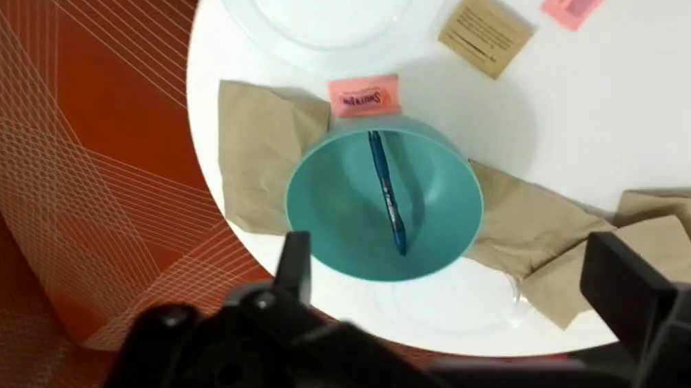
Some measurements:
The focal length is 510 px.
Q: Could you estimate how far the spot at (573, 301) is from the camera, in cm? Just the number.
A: 54.5
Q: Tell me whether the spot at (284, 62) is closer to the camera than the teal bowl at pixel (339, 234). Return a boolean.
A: True
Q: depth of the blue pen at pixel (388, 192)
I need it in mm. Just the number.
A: 478
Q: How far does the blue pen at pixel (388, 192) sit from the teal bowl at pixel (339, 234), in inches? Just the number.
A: 2.7
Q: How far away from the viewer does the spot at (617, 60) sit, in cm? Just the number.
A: 40.3
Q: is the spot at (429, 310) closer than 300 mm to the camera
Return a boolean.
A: False
